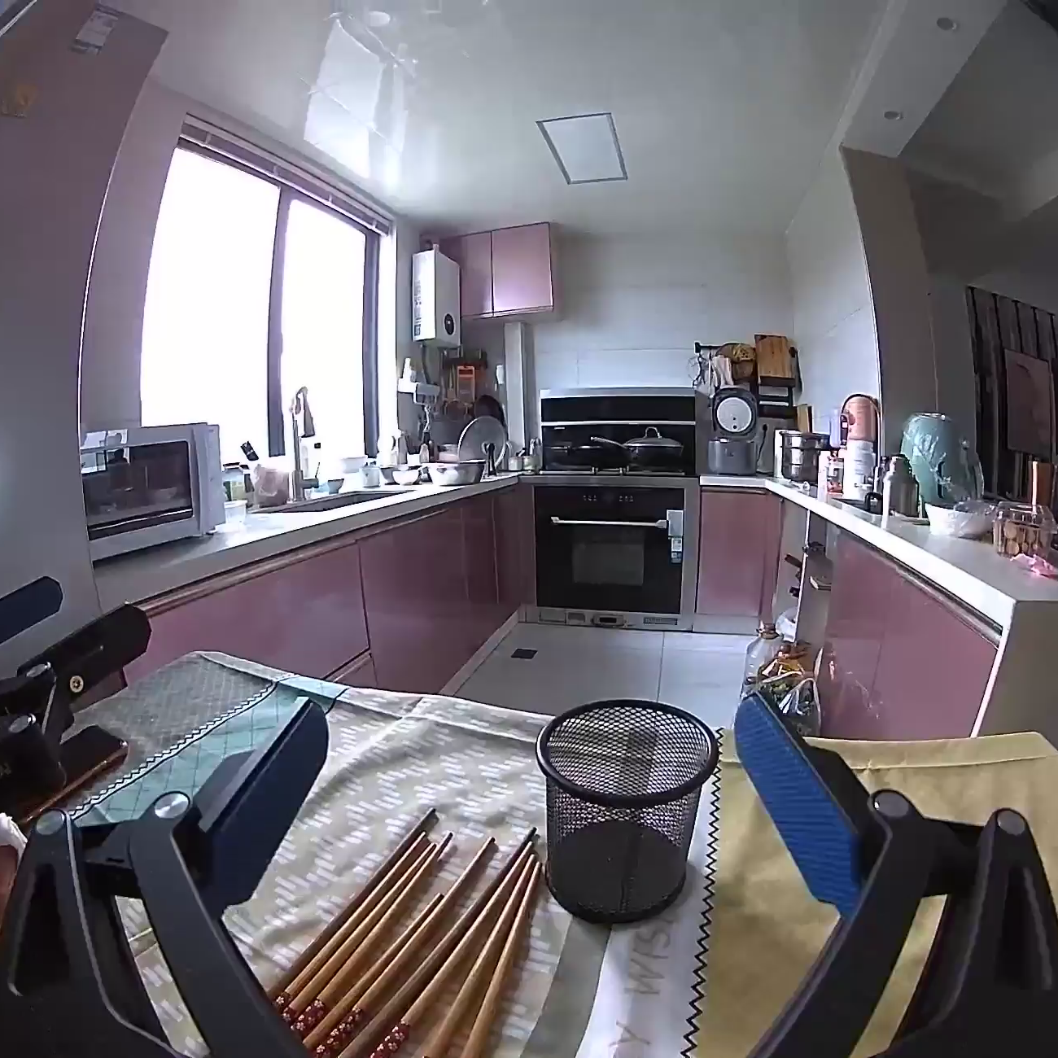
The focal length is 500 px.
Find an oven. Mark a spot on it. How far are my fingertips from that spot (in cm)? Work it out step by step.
Where the fingertips would meet: at (533, 701), depth ≈ 12.9 cm
Oven: at (613, 538), depth ≈ 251.2 cm
Forward = object depth - fingertip depth = 251.2 - 12.9 = 238.3 cm
Right of the fingertips ≈ 42.6 cm
Down from the fingertips ≈ -16.6 cm
Total distance = sqrt(forward^2 + right^2 + down^2) = sqrt(238.3^2 + 42.6^2 + (-16.6)^2) = 242.6 cm
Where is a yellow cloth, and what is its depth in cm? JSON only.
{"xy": [771, 927], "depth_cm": 19.4}
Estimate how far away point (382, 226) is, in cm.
214.7
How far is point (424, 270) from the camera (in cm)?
237.8
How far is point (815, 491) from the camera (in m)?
1.61
